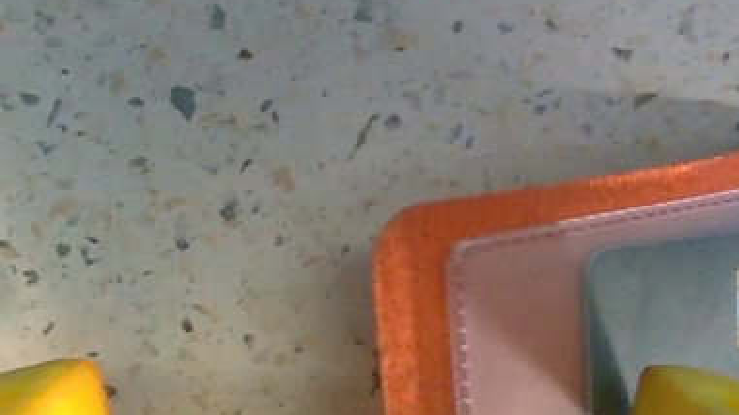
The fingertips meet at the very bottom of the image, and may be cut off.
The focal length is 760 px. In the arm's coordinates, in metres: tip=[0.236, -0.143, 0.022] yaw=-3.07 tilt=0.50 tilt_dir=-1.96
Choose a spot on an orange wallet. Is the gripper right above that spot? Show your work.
Orange wallet: at (419, 239)
Going straight down, the gripper lands at: (346, 368)
Gap right in the image ≈ 0.007 m
Gap up in the image ≈ 0.020 m
Image right, in the arm's axes = (cos(yaw), sin(yaw)) = (cos(-3.07), sin(-3.07)) = (-0.997, -0.072)
Image up, in the arm's axes = (-sin(yaw), cos(yaw)) = (0.072, -0.997)
Move = gap right * image right + gap up * image up = 0.007 * (-0.997, -0.072) + 0.020 * (0.072, -0.997) = (-0.006, -0.020) m
New position = tip + move = (0.236, -0.143) + (-0.006, -0.020) = (0.230, -0.163) m
Length of the move = sqrt((-0.006)^2 + (-0.020)^2) = 0.021 m
Lined up (within 0.02 m)? 0.021 >= 0.02, so no
